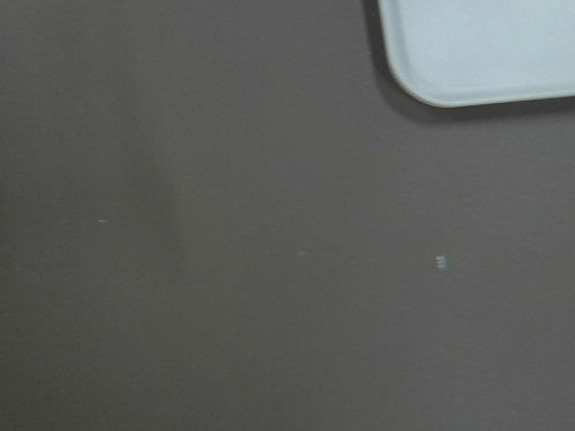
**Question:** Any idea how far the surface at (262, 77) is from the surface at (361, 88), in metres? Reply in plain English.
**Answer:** The vector from the surface at (262, 77) to the surface at (361, 88) has a length of 0.058 m.

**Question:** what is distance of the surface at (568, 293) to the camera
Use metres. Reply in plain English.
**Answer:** The surface at (568, 293) appears at a camera distance of 0.318 m.

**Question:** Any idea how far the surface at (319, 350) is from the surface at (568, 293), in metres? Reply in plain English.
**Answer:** From the surface at (319, 350) to the surface at (568, 293) it is 0.150 m.

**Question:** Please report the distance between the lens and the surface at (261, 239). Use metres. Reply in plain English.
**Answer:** The camera is separated from the surface at (261, 239) by 0.304 m.

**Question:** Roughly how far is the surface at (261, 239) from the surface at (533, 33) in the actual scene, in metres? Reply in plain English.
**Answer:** The surface at (261, 239) and the surface at (533, 33) sit about 0.208 m from each other.

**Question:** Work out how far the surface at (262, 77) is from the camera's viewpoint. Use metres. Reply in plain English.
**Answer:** The surface at (262, 77) appears at a camera distance of 0.312 m.

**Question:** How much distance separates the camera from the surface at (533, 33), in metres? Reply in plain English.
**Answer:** The surface at (533, 33) appears at a camera distance of 0.328 m.

